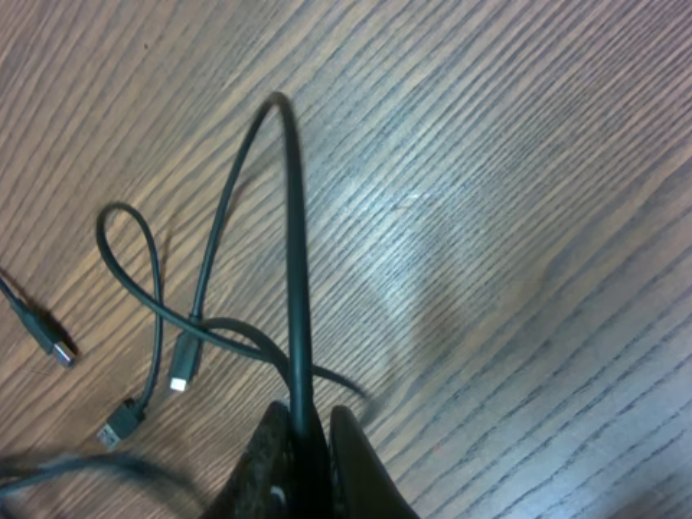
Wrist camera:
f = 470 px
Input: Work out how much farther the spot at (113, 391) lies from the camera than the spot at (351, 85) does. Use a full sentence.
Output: The spot at (113, 391) is farther from the camera than the spot at (351, 85) by 1.8 inches.
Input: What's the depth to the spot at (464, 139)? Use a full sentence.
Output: Measured from the camera, the spot at (464, 139) is 8.2 inches away.
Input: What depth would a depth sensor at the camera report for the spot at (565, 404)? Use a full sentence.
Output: The distance from the camera to the spot at (565, 404) is 8.1 inches.
